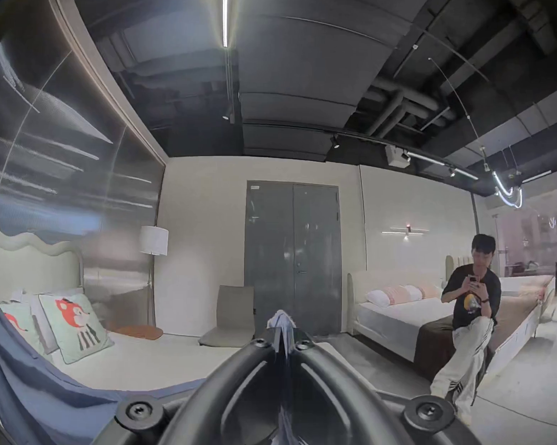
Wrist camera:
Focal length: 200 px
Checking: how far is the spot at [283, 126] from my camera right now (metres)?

2.434 m

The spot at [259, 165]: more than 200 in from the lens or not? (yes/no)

no

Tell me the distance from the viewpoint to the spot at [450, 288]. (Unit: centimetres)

110.6 cm

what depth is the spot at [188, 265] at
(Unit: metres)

2.650 m

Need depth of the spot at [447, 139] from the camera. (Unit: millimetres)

2698 mm

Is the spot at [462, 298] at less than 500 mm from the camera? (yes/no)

no

